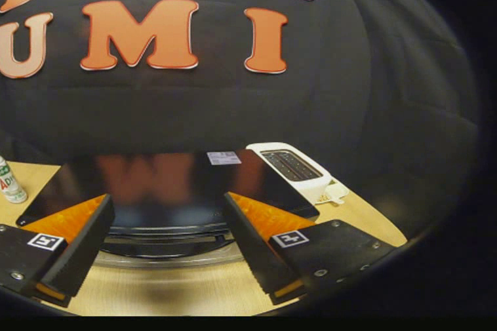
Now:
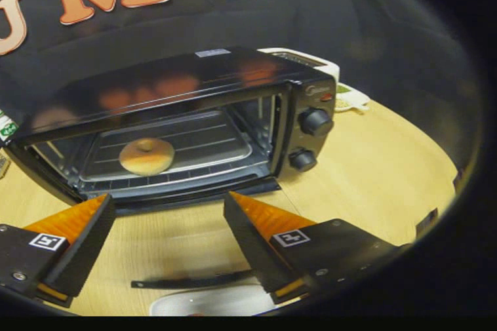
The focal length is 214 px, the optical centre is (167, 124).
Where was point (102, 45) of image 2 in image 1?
[114, 100]
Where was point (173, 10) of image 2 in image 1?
[194, 80]
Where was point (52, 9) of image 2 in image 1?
[76, 46]
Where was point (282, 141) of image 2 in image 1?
hidden
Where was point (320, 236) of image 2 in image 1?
on the gripper
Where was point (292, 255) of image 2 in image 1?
on the gripper
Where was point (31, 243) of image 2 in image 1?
on the gripper
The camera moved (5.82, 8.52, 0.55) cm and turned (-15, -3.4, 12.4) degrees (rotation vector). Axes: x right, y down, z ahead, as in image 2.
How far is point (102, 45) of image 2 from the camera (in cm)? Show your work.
In image 1: (114, 100)
Lens distortion: too large to triangulate
Estimated depth ≈ 77.8 cm
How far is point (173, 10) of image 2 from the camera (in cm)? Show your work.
In image 1: (194, 80)
Lens distortion: too large to triangulate
Estimated depth ≈ 70.1 cm
